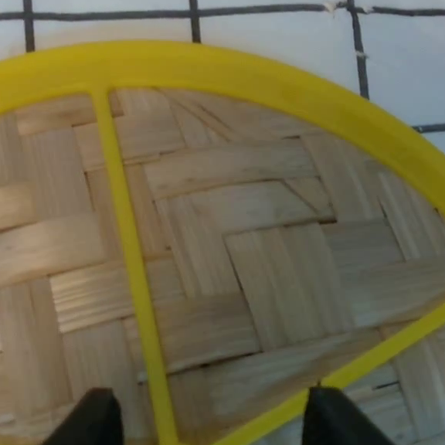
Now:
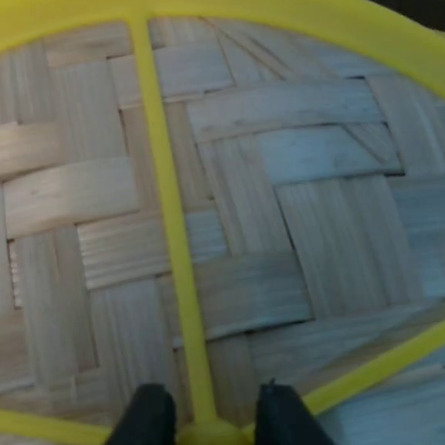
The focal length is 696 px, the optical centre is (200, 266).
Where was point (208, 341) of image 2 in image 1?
moved
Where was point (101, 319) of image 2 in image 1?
moved
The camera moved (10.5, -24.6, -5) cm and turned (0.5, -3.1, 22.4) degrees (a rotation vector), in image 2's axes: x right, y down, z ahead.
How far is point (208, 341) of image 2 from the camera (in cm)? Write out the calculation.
In image 1: it moved, so can't triangulate
Estimated depth ≈ 13.1 cm
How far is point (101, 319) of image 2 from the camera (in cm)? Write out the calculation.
In image 1: it moved, so can't triangulate
Estimated depth ≈ 13.3 cm
